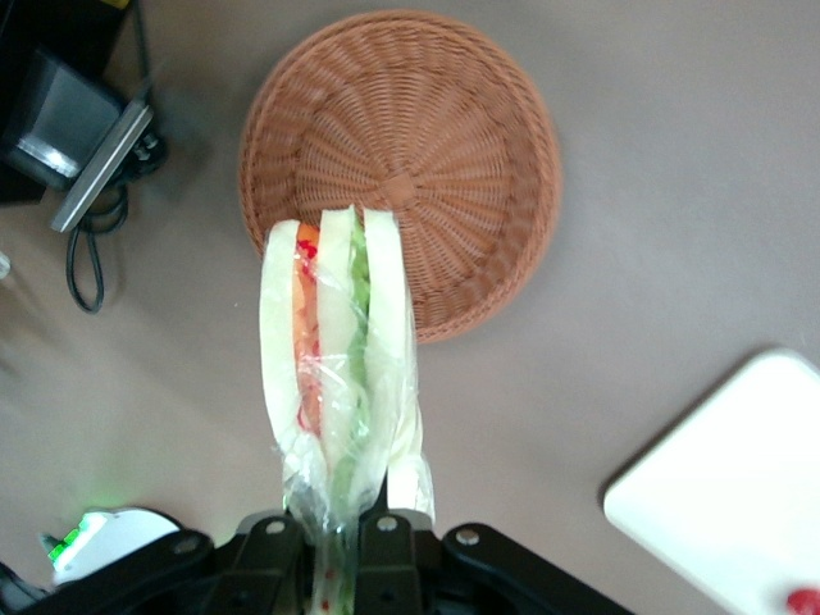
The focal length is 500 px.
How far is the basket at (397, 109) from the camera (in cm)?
44.7
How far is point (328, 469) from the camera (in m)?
0.128
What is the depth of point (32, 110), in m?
0.458
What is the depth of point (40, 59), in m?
0.432
